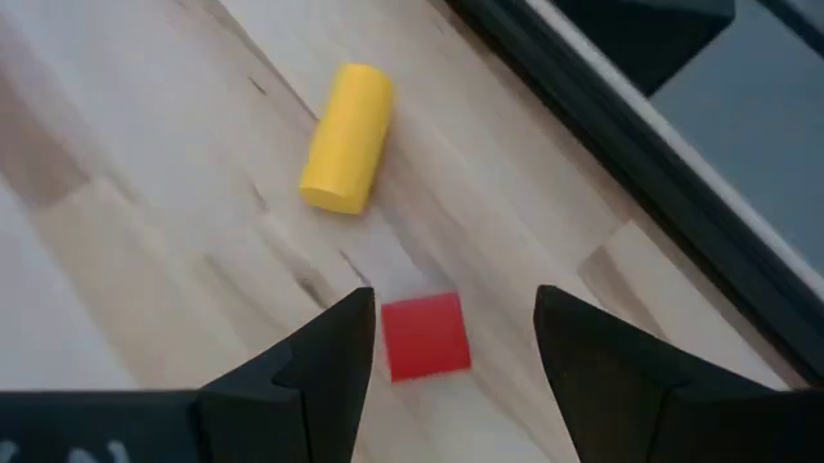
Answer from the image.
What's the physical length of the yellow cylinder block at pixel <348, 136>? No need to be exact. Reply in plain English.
It's about 62 millimetres long.
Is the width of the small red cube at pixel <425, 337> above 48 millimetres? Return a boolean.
false
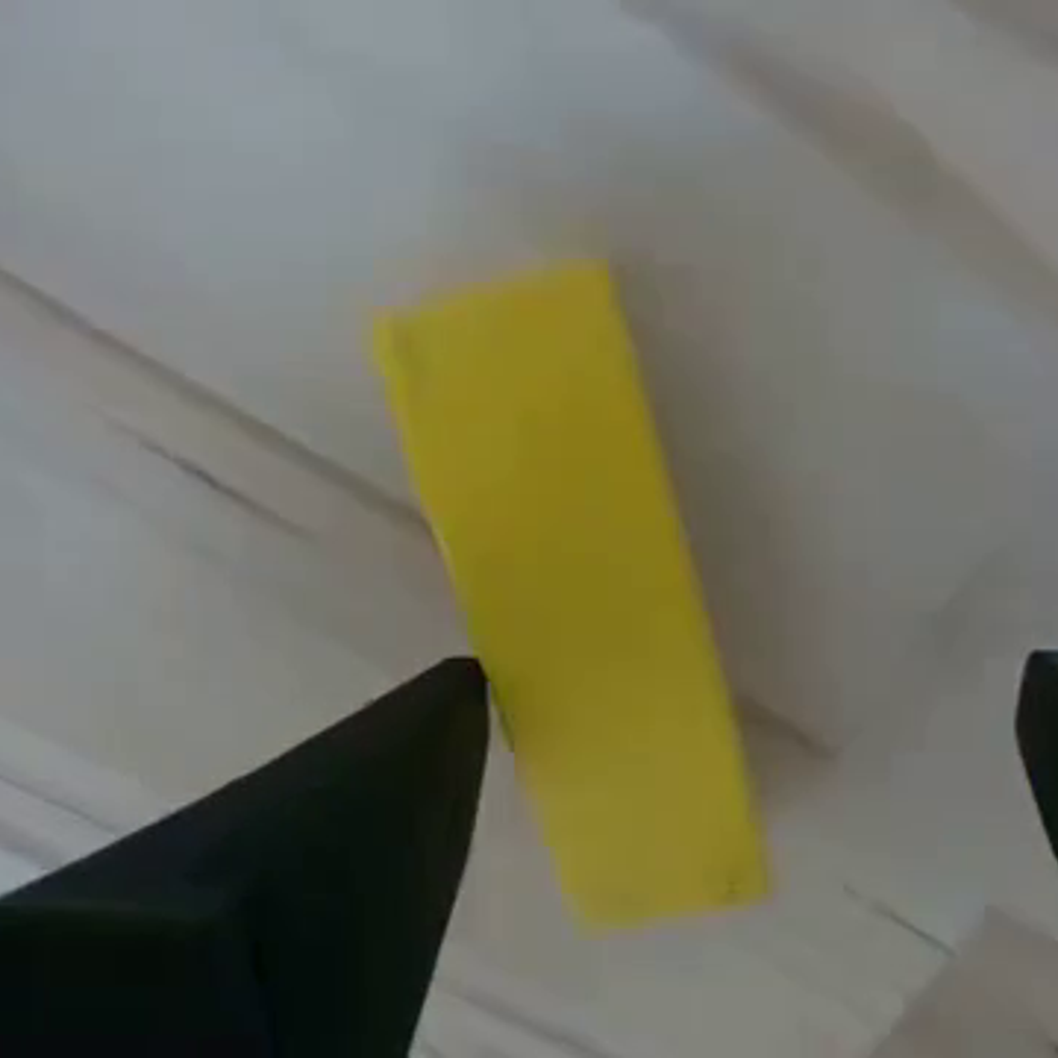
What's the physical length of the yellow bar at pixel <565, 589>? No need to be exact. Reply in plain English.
It's about 76 millimetres long.
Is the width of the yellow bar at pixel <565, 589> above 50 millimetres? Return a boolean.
false
